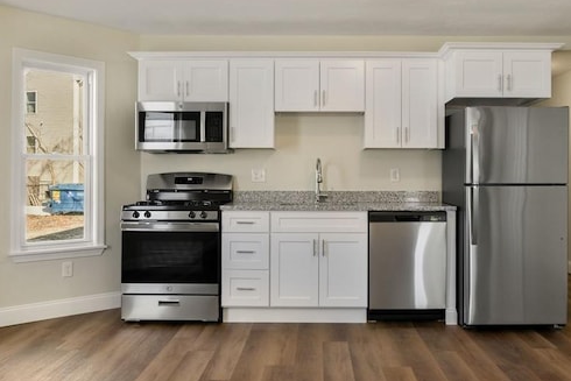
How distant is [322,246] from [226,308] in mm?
919

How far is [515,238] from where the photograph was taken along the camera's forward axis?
3115mm

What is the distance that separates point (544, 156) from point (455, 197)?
731 mm

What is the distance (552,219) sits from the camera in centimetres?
309

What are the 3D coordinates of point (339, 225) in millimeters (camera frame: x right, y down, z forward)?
(438, 277, 3386)

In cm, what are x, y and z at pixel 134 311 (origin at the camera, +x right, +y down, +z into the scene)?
(-118, 95, 351)

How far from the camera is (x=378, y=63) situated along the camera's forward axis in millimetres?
3588

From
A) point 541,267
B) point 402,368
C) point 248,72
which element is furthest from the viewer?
point 248,72

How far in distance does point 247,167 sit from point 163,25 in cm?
145

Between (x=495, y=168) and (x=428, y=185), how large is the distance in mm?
863

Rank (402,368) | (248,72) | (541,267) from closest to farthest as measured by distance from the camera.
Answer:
(402,368)
(541,267)
(248,72)

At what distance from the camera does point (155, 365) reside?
2772 mm

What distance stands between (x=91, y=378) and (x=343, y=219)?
6.44 ft

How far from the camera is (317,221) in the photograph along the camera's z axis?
3.41 meters

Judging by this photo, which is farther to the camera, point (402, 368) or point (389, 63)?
point (389, 63)

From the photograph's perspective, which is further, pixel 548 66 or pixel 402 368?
pixel 548 66

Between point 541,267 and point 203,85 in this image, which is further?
point 203,85

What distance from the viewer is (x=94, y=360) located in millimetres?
2869

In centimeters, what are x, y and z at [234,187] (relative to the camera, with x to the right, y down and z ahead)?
(-47, -4, 404)

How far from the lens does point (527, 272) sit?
10.3ft

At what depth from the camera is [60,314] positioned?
12.2 ft

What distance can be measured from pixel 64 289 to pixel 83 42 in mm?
2108

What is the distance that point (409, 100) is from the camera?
11.8ft
